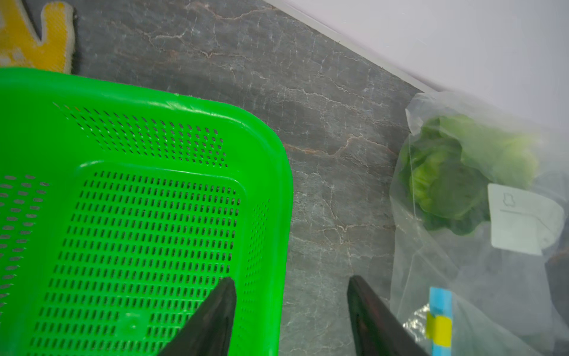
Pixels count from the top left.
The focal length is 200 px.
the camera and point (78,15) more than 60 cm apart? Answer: no
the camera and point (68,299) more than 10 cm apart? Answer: yes
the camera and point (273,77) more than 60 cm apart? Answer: no
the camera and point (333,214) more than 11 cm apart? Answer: yes
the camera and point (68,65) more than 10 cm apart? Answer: yes
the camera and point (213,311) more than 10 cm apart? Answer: no
